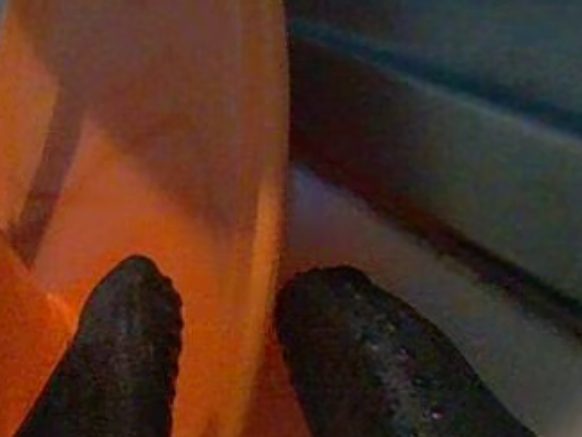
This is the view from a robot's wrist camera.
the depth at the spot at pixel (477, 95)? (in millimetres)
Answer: 97
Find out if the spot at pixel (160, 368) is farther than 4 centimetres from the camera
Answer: yes
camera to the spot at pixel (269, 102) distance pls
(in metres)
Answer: 0.10
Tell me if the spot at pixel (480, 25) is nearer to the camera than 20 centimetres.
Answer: yes
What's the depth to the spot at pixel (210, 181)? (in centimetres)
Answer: 13
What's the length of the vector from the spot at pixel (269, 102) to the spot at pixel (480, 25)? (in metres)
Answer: 0.03
